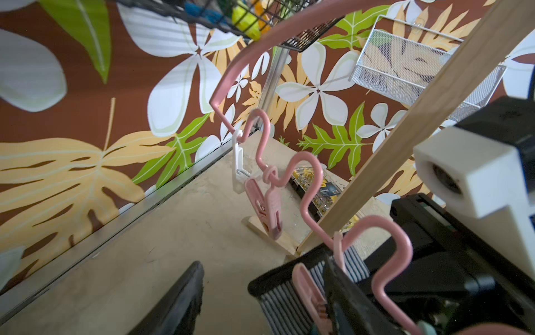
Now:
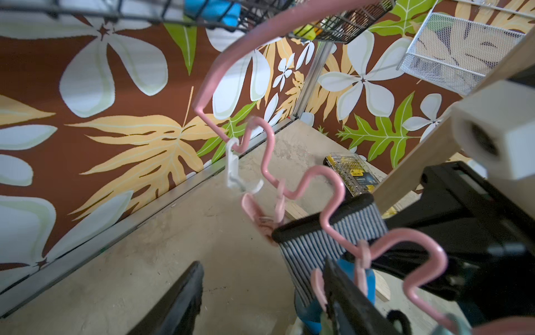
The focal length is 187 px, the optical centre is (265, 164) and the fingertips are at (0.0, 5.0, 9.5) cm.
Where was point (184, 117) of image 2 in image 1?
[105, 138]
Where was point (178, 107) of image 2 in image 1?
[93, 126]
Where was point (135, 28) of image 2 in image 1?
out of view
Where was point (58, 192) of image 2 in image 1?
out of view
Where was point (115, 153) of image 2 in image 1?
out of view
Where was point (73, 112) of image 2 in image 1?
out of view
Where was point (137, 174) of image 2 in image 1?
[27, 223]
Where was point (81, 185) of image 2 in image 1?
out of view
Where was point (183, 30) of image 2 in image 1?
[84, 21]
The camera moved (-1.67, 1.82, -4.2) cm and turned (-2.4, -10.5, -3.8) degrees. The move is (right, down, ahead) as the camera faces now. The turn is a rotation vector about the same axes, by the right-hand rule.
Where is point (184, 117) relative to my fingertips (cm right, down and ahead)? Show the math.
Same point in image 1: (105, 138)
Lens distortion: small
Corrected for the turn = (105, 138) rotated by (2.4, 10.5, 3.8) degrees = (158, 125)
Disparity in x = 158 − 184 = -26 px
Pixels from centre = 158 − 265 = -107 px
Depth = (focal length × move right − pixels from centre × move ahead) ÷ disparity = (187 × (-1.67) − (-107) × (-4.2)) ÷ (-26) = (-312.29 − 449.4) ÷ (-26) = -761.69 ÷ (-26) = 29.3 cm
Right of the camera ≈ -12.6 cm
Down from the camera ≈ -6.9 cm
From the fingertips = (right, down, depth) − fingertips = (-12.6, -6.9, 29.3) − (0.0, 5.0, 9.5) = (-12.6, -11.9, 19.8) cm
Between the fingers? no
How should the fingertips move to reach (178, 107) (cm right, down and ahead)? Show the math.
Same point in image 1: (93, 126)
Lens distortion: small
Corrected for the turn = (93, 126) rotated by (2.4, 10.5, 3.8) degrees = (149, 114)
Disparity in x = 149 − 178 = -29 px
Pixels from centre = 149 − 265 = -116 px
Depth = (focal length × move right − pixels from centre × move ahead) ÷ disparity = (187 × (-1.67) − (-116) × (-4.2)) ÷ (-29) = (-312.29 − 487.2) ÷ (-29) = -799.49 ÷ (-29) = 27.6 cm
Right of the camera ≈ -12.9 cm
Down from the camera ≈ -7.8 cm
From the fingertips = (right, down, depth) − fingertips = (-12.9, -7.8, 27.6) − (0.0, 5.0, 9.5) = (-12.9, -12.8, 18.1) cm
Between the fingers? no
